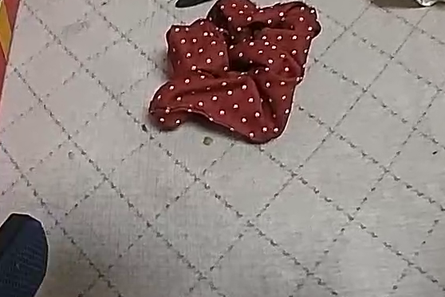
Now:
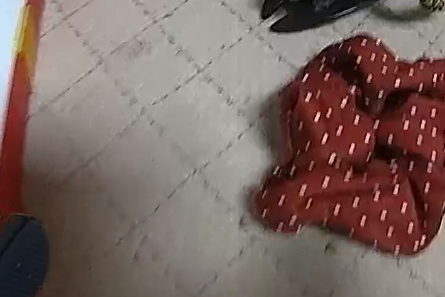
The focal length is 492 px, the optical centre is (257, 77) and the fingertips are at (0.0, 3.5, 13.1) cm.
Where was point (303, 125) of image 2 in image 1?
[175, 50]
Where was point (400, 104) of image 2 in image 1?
[255, 34]
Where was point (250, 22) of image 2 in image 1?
[161, 2]
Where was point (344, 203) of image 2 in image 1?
[204, 100]
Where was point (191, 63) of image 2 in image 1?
[117, 32]
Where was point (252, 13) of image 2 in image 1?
out of view
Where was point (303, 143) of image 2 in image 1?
[176, 63]
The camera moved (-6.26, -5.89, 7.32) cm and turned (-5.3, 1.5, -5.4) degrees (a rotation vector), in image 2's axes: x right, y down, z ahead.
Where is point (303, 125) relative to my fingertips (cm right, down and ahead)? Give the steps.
In image 1: (175, 50)
Lens distortion: small
With the camera's turn undone = (175, 50) rotated by (5.3, -1.5, 5.4) degrees = (166, -5)
Shift in x = 166 - 303 = -137 px
Pixels from centre = 166 - 257 = -91 px
Depth = (focal length * move right - pixels from centre * move ahead) / shift = (492 * (-6.26) - (-91) * 7.32) / (-137) = (-3079.92 - (-666.12)) / (-137) = -2413.8 / (-137) = 17.6 cm
Right of the camera = (x - centre x) * depth / focal length = (303 - 257) * 17.6 / 492 = 1.6 cm
Down from the camera = (y - centre y) * depth / focal length = (125 - 77) * 17.6 / 492 = 1.7 cm
Offset = (right, down, depth) - fingertips = (1.6, 1.7, 17.6) - (0.0, 3.5, 13.1) = (1.6, -1.8, 4.5) cm
If I closed now, would that point be between the fingertips? no
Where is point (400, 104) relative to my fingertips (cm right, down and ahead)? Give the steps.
In image 1: (255, 34)
Lens distortion: small
With the camera's turn undone = (255, 34) rotated by (5.3, -1.5, 5.4) degrees = (248, -13)
Shift in x = 248 - 400 = -152 px
Pixels from centre = 248 - 257 = -9 px
Depth = (focal length * move right - pixels from centre * move ahead) / shift = (492 * (-6.26) - (-9) * 7.32) / (-152) = (-3079.92 - (-65.88)) / (-152) = -3014.04 / (-152) = 19.8 cm
Right of the camera = (x - centre x) * depth / focal length = (400 - 257) * 19.8 / 492 = 5.8 cm
Down from the camera = (y - centre y) * depth / focal length = (104 - 77) * 19.8 / 492 = 1.1 cm
Offset = (right, down, depth) - fingertips = (5.8, 1.1, 19.8) - (0.0, 3.5, 13.1) = (5.8, -2.4, 6.7) cm
If I closed now, would that point be between the fingertips? no
